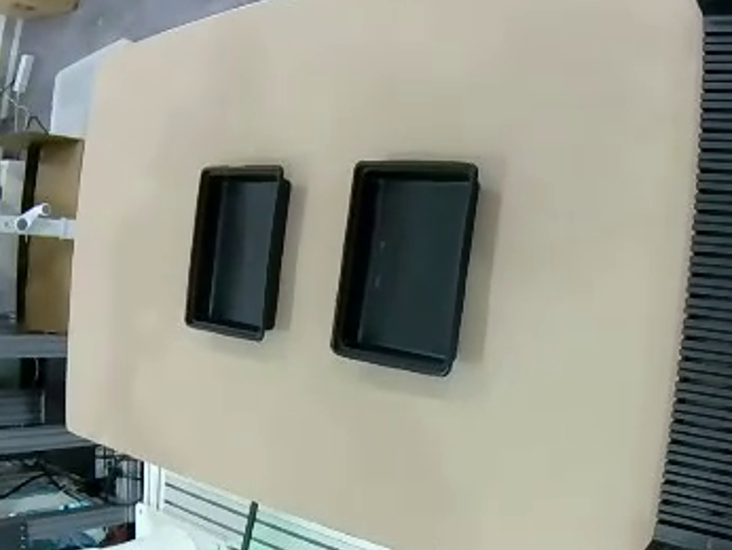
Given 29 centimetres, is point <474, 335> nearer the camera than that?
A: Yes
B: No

B

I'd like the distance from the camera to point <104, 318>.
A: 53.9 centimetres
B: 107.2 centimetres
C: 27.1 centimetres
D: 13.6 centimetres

B

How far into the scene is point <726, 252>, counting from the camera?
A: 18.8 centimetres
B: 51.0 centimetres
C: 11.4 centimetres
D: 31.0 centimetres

B

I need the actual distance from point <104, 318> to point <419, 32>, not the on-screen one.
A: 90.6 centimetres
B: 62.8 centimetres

B

